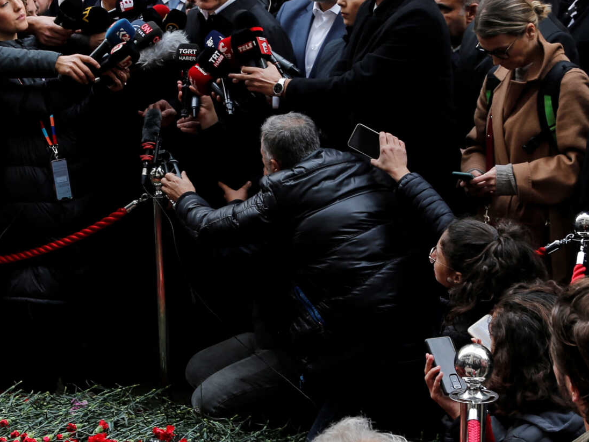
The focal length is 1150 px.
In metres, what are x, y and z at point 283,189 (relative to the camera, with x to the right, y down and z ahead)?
(-0.04, -0.12, 4.27)

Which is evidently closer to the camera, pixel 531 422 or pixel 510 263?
pixel 531 422

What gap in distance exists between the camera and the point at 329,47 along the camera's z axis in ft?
18.2

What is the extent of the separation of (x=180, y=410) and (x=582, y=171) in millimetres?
1792

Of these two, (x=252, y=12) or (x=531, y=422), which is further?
(x=252, y=12)

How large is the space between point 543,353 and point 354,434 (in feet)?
1.84

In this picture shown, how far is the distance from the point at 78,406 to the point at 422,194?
5.10 feet

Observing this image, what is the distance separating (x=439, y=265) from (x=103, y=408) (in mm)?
1488

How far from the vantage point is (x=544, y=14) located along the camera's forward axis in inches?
188

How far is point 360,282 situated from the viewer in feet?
13.7

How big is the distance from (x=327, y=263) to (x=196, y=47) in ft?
4.75

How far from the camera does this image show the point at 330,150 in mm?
4377

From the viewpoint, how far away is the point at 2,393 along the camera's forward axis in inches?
184

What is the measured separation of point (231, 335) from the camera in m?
5.16

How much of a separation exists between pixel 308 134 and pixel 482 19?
77cm

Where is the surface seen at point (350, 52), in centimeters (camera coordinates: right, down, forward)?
(24, -72, 503)

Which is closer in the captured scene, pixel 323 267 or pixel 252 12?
pixel 323 267

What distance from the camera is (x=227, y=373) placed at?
4.54 m

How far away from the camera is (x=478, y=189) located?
4.49m

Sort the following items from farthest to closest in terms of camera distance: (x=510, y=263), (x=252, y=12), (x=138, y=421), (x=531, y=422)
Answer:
(x=252, y=12)
(x=138, y=421)
(x=510, y=263)
(x=531, y=422)

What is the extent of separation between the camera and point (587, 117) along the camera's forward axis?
4.49 metres

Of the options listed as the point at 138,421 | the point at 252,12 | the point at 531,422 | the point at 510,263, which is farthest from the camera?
the point at 252,12

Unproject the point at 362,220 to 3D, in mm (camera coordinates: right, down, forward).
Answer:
(246, -2, 4227)
